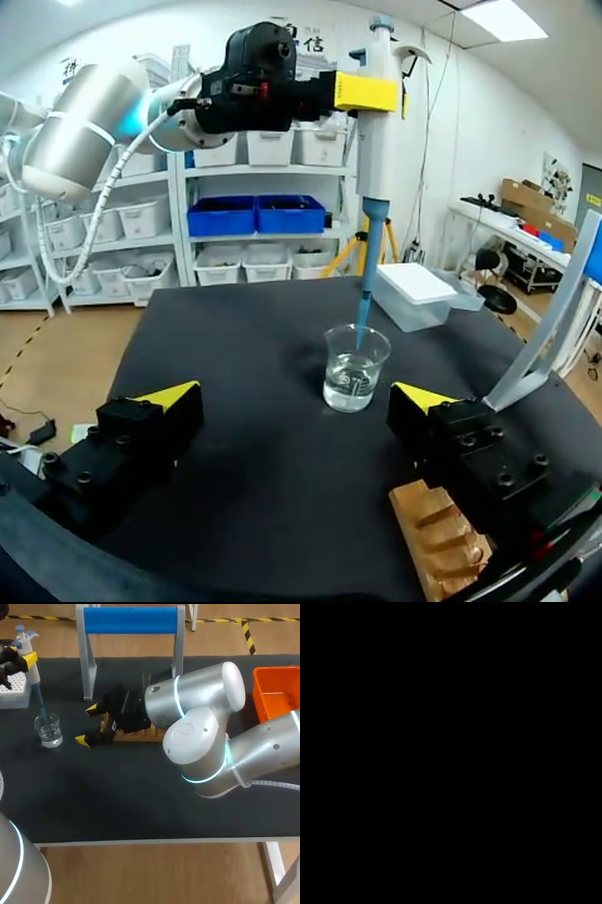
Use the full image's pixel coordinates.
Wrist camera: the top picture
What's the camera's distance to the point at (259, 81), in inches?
around 5.8 inches
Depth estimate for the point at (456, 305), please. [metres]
around 0.422 metres
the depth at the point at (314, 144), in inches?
around 52.8 inches
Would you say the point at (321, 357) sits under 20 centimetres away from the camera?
no
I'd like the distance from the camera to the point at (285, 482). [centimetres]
around 20.4 centimetres
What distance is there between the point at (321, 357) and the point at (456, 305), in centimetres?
around 26.9 centimetres
